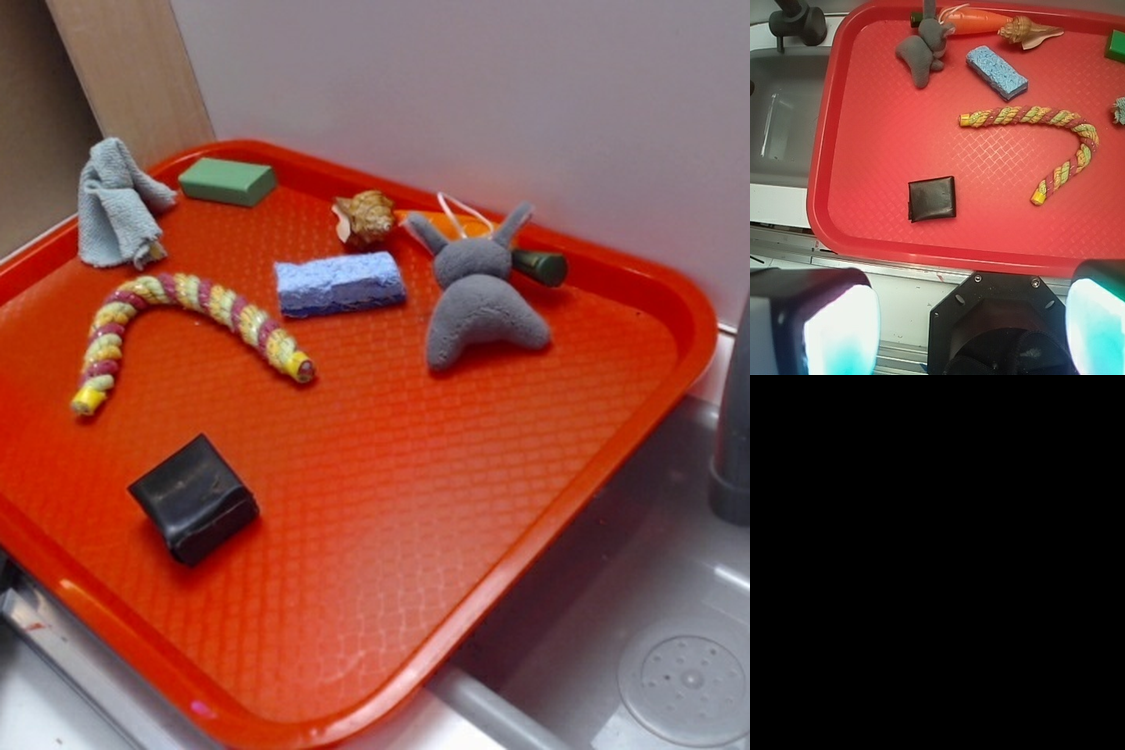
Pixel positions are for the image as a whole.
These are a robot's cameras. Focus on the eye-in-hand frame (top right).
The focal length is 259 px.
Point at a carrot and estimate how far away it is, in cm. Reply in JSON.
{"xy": [975, 21], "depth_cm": 28.9}
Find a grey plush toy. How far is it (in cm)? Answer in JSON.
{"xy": [923, 51], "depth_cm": 27.2}
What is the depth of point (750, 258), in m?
0.294
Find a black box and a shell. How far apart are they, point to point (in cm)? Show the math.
Black box: at (933, 199), depth: about 26.4 cm
Shell: at (1027, 33), depth: about 28.3 cm
Gap in the image plane: about 21.4 cm
Depth gap = 28.3 - 26.4 = 1.9 cm
Distance = sqrt(gap in the image plane^2 + depth gap^2) = sqrt(21.4^2 + 1.9^2) = 21.5 cm
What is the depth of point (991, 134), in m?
0.293
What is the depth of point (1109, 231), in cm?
27.9
